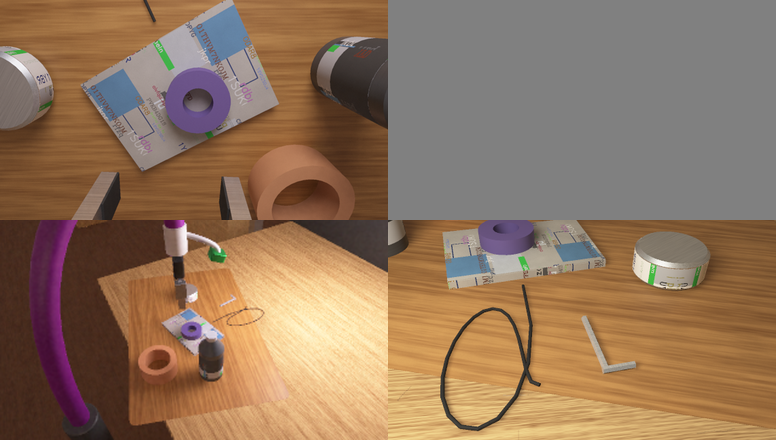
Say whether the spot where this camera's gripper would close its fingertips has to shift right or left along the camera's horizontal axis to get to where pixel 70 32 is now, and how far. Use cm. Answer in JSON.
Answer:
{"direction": "left", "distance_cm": 11.5}

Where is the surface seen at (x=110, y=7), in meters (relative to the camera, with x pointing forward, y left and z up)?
(0.248, 0.085, 0.105)

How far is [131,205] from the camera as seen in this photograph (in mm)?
329

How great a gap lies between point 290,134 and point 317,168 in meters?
0.05

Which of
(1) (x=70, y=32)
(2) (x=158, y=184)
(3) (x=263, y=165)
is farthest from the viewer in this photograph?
(2) (x=158, y=184)

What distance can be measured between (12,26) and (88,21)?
8.0cm

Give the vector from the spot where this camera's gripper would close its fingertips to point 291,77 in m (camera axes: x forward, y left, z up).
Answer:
(0.115, -0.126, 0.087)

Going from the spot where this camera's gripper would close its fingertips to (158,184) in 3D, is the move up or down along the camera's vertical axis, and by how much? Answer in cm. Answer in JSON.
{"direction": "down", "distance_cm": 4.7}

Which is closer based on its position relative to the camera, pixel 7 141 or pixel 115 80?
pixel 115 80

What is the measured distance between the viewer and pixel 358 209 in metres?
0.33

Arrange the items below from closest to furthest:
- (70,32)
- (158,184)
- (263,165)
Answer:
(70,32)
(263,165)
(158,184)

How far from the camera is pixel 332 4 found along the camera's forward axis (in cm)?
24.8

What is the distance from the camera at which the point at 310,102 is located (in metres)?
0.28

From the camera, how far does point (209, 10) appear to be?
24.0 cm

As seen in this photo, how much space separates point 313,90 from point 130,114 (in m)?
0.21

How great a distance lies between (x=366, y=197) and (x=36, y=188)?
44.0 centimetres

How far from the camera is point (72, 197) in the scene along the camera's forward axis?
0.32 metres

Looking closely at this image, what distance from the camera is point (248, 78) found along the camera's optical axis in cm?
26.3

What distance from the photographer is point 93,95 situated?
0.27 metres

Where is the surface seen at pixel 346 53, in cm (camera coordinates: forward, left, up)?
(21.8, -13.8, 5.1)

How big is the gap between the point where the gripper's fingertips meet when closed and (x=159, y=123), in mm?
128

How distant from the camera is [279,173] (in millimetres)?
261

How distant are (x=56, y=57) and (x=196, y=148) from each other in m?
0.19

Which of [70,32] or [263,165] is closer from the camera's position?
[70,32]

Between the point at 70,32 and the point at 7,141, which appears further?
the point at 7,141

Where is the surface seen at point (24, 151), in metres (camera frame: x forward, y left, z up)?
(0.301, 0.211, -0.051)

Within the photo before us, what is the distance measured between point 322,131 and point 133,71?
233mm
